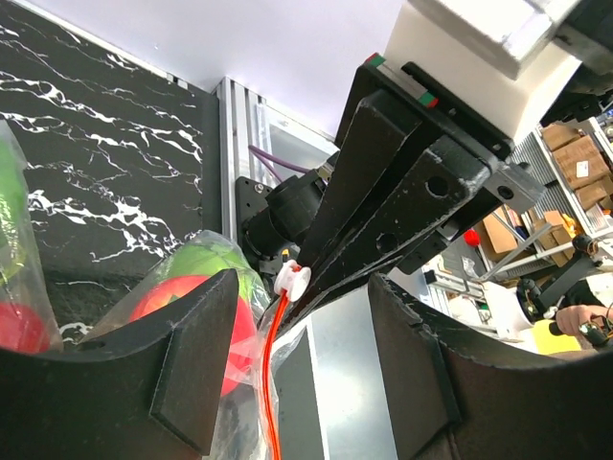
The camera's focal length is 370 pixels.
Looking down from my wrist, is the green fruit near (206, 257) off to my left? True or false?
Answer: True
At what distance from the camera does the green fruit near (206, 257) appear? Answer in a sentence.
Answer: In this image, the depth of the green fruit near (206, 257) is roughly 12 inches.
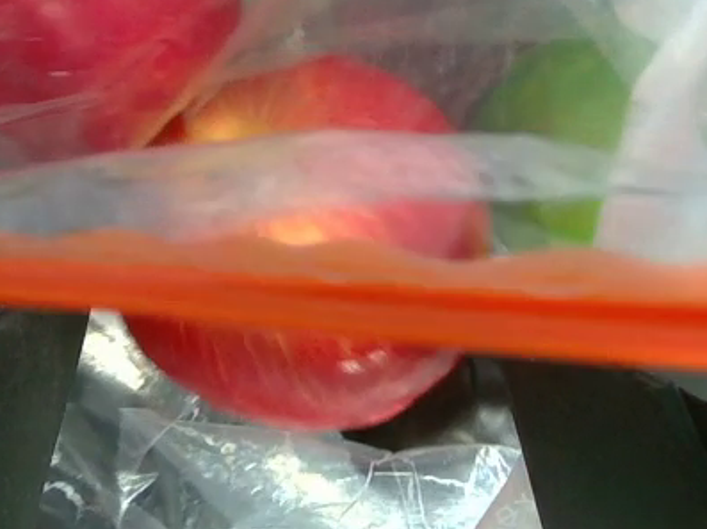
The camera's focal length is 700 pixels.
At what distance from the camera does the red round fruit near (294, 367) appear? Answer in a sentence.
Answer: In this image, the depth of the red round fruit near (294, 367) is roughly 5 inches.
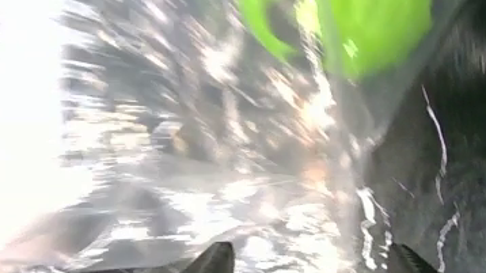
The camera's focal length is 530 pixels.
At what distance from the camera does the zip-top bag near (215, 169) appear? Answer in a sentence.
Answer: In this image, the depth of the zip-top bag near (215, 169) is roughly 11 inches.
